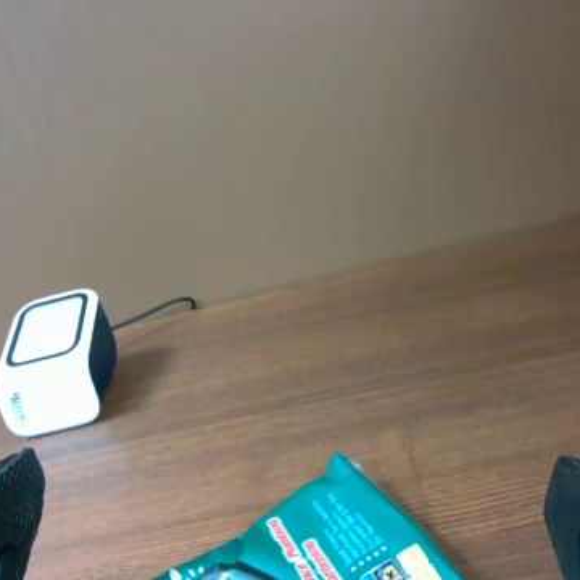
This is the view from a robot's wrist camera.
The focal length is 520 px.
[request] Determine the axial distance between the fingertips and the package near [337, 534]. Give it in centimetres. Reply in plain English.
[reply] 12.0 cm.
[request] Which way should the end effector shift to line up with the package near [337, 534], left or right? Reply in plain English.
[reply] Hmm, right.
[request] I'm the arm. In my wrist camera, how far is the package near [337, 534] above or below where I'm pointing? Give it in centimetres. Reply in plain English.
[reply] Should be 15.6 cm down.
